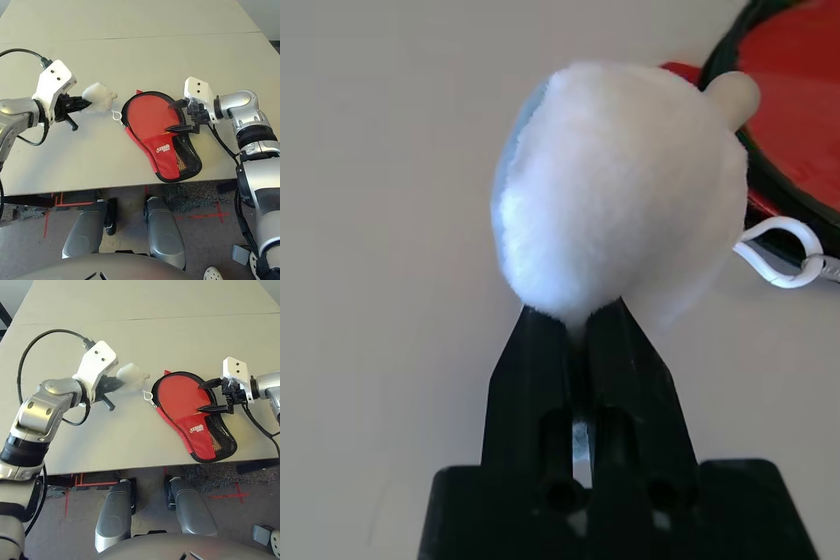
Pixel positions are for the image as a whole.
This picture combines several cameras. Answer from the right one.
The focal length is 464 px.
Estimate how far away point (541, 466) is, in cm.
7.3
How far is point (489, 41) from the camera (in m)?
0.28
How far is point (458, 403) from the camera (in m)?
0.20
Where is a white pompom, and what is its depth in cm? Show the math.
Position in the image: (622, 192)
Endpoints: (614, 299), (630, 64)
Apparent size = sqrt((630 - 614)^2 + (299 - 64)^2) = 236 px
True size ≈ 5.5 cm
Depth = focal length * true size / apparent size = 464 * 5.5 / 236 = 10.8 cm
